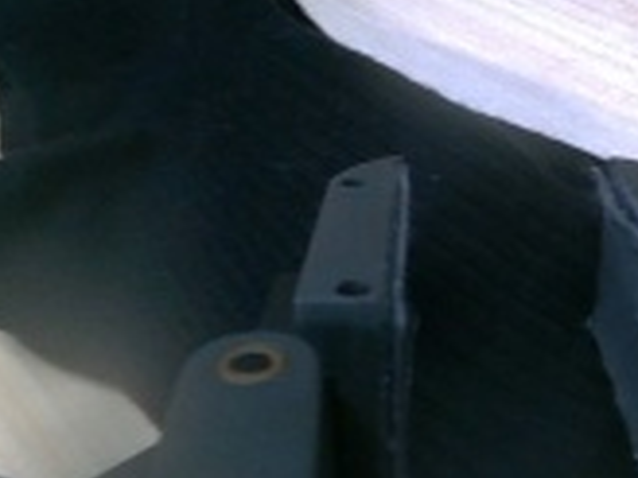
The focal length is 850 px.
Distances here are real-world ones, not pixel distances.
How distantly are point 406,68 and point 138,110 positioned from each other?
0.192ft

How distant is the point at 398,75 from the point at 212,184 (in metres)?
0.042

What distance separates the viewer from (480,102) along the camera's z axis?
0.508 feet

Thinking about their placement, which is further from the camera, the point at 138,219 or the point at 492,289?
the point at 138,219

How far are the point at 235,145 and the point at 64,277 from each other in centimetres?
4.2

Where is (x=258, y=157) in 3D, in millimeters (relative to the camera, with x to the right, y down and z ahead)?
(-11, -16, 165)

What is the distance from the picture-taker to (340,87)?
161 millimetres

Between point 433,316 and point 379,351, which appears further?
point 433,316

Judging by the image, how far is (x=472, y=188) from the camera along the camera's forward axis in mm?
124

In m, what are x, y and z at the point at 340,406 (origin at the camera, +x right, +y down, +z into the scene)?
(0.002, 0.014, 0.074)

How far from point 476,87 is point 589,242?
5.8 centimetres

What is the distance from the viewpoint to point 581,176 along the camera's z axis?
119mm

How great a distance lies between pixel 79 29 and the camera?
0.653 ft

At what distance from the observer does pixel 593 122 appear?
0.467 ft

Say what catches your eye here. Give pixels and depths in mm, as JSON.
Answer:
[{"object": "sock", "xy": [192, 99], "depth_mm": 179}]

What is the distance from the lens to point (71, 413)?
175 millimetres

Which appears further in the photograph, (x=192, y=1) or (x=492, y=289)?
(x=192, y=1)

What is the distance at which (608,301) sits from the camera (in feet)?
0.315
